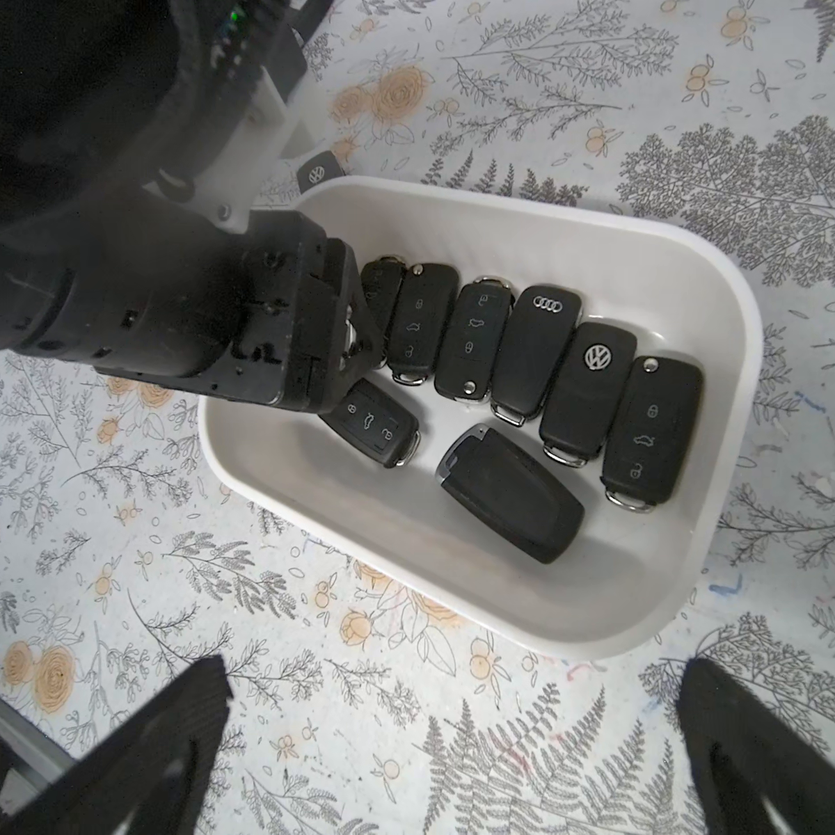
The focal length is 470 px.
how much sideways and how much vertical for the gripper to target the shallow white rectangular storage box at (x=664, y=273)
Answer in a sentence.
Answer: Translate 0.092 metres right and 0.049 metres up.
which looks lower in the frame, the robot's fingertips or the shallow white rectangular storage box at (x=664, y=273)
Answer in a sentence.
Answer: In the frame, the robot's fingertips appear lower than the shallow white rectangular storage box at (x=664, y=273).
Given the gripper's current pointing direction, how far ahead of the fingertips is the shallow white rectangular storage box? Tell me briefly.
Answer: Approx. 0.147 metres.
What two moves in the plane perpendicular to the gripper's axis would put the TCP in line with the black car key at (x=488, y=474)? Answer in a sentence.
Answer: It's 0.017 metres right and 0.042 metres down in the gripper's frame.
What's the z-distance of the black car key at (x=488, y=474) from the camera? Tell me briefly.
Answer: 0.238 metres or so.
